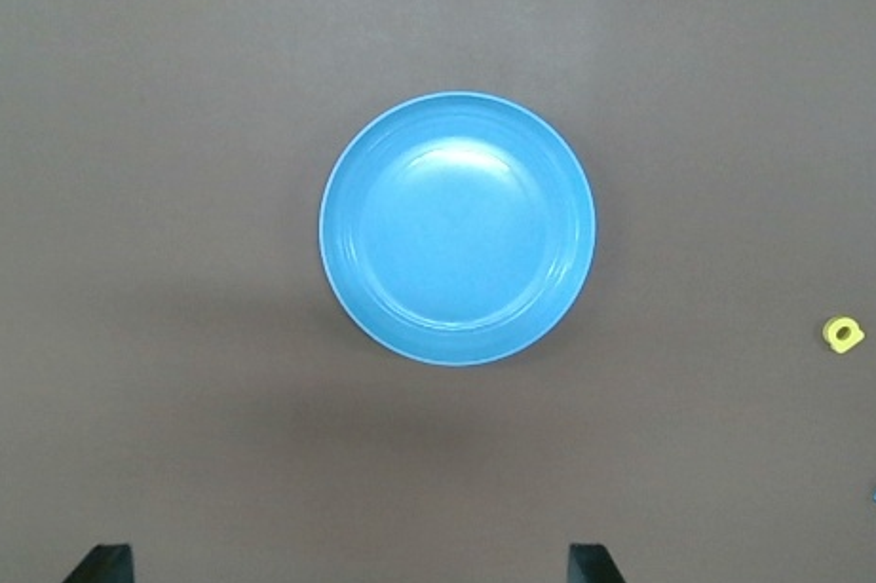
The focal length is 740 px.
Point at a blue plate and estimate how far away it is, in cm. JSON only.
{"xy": [458, 211], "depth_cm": 54.1}
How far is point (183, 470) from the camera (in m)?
0.580
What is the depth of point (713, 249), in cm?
55.3
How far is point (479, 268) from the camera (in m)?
0.547
